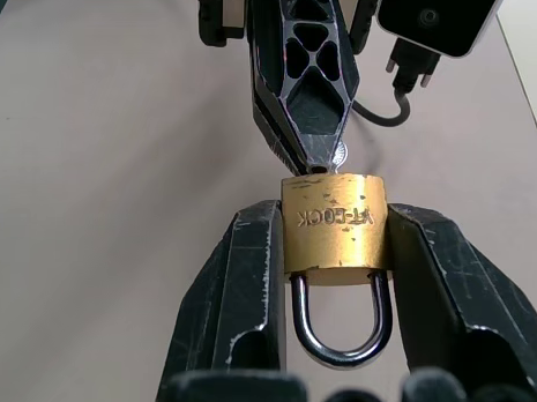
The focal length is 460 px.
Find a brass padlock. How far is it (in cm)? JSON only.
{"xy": [335, 213], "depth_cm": 9.7}
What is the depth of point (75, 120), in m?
0.233
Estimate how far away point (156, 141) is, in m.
0.244
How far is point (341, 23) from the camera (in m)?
0.139
